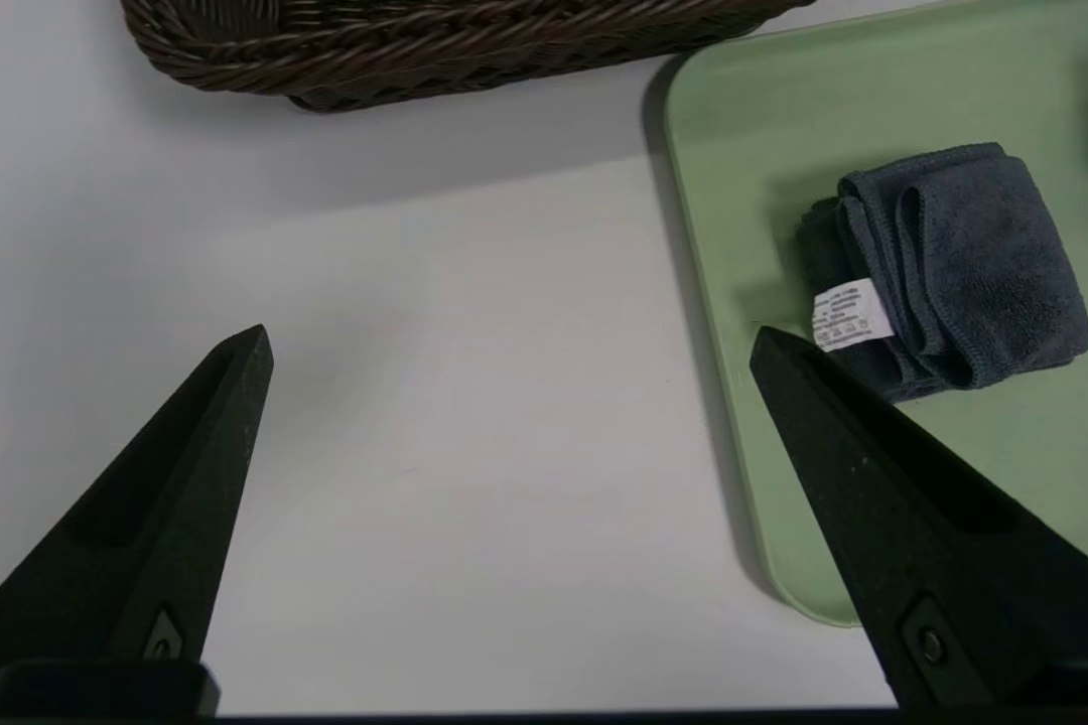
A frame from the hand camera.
For the cloth, is its width over 0.071 metres?
Yes
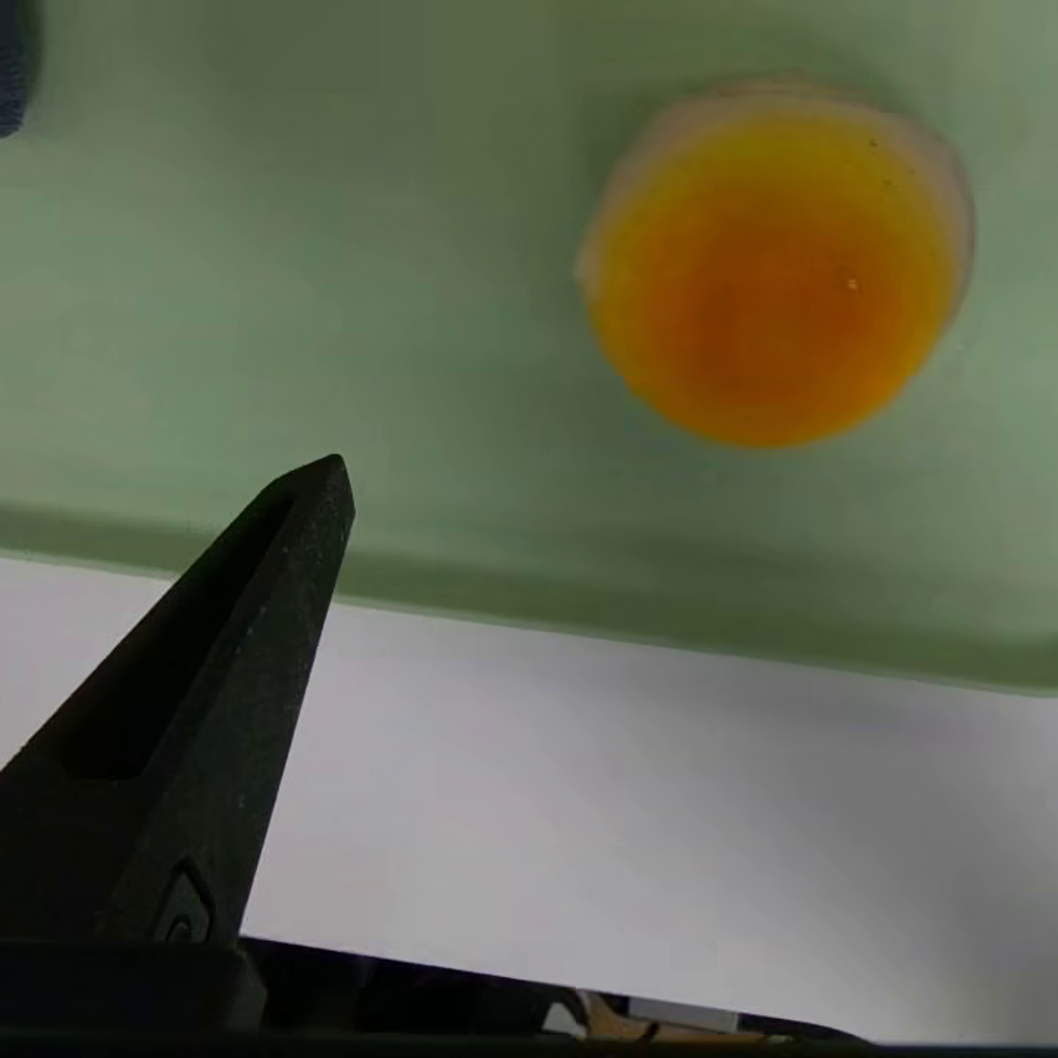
For the pudding cup, is its width over 0.11 metres?
No
